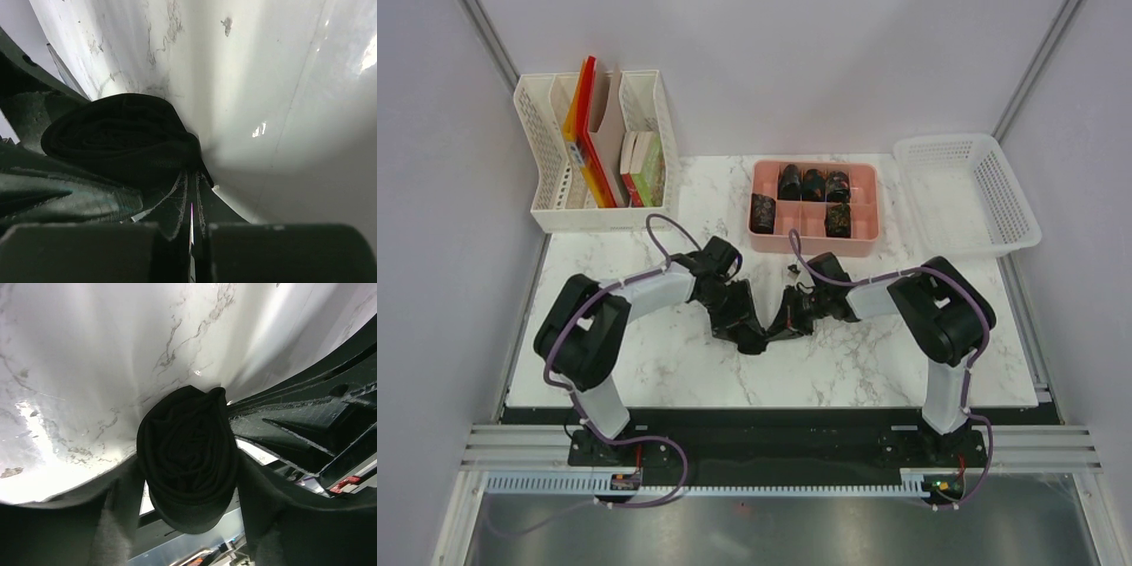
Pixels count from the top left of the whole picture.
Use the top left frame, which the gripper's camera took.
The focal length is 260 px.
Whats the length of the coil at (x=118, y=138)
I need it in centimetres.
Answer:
7.4
